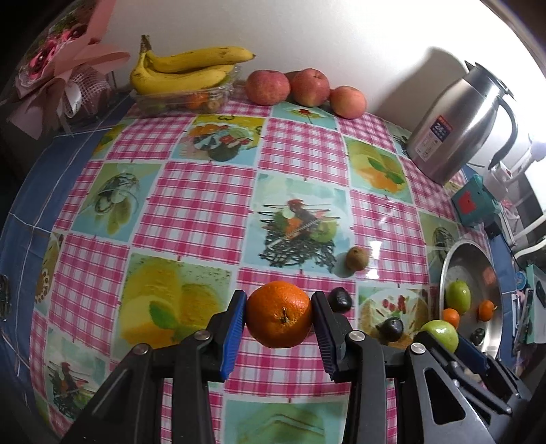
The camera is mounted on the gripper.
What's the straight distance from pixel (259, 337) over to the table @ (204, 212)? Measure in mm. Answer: Approx. 155 mm.
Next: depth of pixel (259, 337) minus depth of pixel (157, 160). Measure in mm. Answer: Approx. -132 mm.
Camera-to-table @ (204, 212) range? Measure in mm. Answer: Approx. 213 mm.
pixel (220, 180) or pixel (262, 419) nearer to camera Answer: Pixel (262, 419).
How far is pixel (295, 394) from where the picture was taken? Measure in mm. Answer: Approx. 153 mm.
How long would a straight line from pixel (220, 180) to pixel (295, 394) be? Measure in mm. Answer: Approx. 240 mm.
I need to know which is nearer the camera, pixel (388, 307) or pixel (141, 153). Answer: Pixel (388, 307).
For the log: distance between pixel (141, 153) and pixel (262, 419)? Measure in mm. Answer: Approx. 349 mm.
